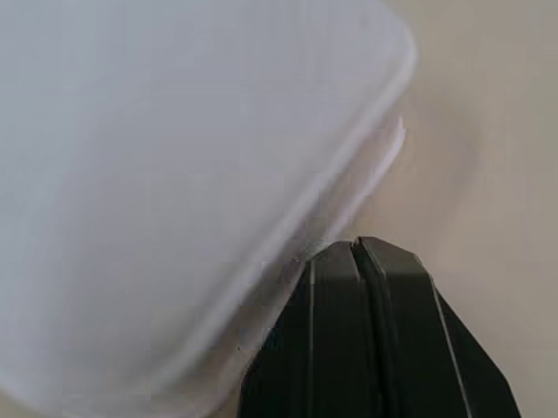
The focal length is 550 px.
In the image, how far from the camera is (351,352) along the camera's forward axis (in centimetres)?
6.1

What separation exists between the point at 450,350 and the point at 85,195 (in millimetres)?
58

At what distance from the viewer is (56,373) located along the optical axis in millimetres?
75

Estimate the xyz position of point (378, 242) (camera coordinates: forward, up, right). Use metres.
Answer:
(0.073, -0.005, 0.013)

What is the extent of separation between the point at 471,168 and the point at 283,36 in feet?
0.15

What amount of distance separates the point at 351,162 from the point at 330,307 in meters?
0.03

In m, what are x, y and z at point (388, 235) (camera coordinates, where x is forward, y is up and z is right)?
(0.103, -0.005, 0.021)

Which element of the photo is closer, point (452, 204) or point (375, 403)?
point (375, 403)

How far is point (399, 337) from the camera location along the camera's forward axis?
2.42 inches

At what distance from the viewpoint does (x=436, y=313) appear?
0.07 meters

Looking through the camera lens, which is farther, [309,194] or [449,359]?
[309,194]

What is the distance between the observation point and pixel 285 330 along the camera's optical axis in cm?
6.6

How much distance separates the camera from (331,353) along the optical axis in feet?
0.20

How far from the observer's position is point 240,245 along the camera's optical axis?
80 millimetres

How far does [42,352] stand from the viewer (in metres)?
0.08

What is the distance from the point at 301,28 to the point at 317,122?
0.91 inches

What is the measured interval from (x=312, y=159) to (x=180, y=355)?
1.42 inches

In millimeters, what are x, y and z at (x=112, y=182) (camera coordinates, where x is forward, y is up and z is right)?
(87, 4, -25)

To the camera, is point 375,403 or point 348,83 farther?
point 348,83

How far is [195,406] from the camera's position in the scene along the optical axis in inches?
3.08
